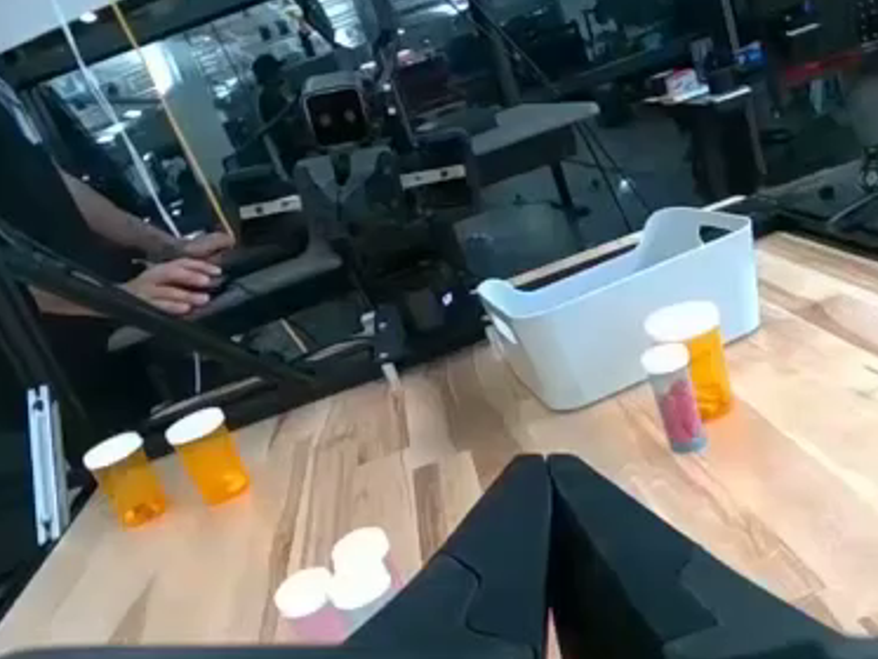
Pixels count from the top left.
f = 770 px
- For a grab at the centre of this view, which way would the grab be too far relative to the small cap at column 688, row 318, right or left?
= left
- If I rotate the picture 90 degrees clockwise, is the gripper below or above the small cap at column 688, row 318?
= above
